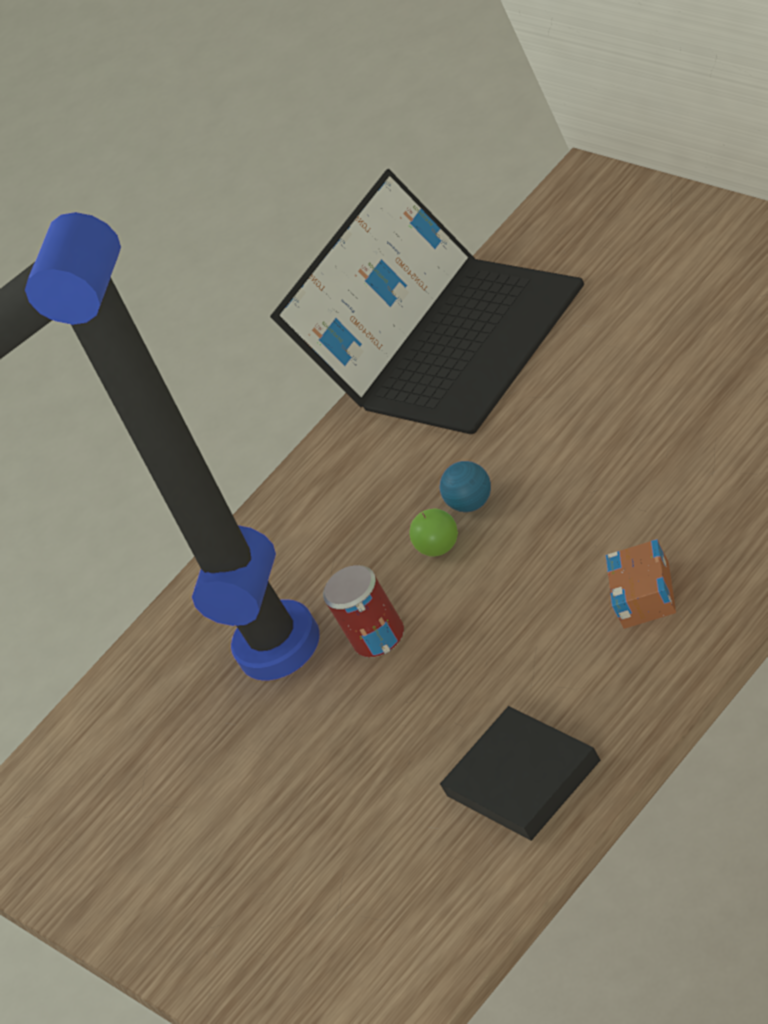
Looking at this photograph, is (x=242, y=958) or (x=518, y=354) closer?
(x=242, y=958)

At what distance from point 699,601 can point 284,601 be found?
591 millimetres

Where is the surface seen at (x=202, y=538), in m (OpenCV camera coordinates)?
(-0.233, 0.034, 3.791)

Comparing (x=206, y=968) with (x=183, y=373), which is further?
(x=183, y=373)

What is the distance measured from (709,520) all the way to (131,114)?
3.110 metres

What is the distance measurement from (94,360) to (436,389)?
0.761 meters

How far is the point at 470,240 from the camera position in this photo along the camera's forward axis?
585.1 cm

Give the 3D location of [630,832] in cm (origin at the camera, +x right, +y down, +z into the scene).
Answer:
(39.0, 50.7, 466.8)

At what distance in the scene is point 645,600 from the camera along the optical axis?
3.729 m

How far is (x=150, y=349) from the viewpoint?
19.748 ft

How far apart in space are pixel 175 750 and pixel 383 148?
2.503 metres

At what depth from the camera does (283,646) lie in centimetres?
393.7

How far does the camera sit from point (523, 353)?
4.188 m

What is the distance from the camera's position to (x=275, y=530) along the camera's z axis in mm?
4157

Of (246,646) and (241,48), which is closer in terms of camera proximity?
(246,646)

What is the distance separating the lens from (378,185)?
14.141 ft

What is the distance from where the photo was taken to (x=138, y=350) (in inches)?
141.08
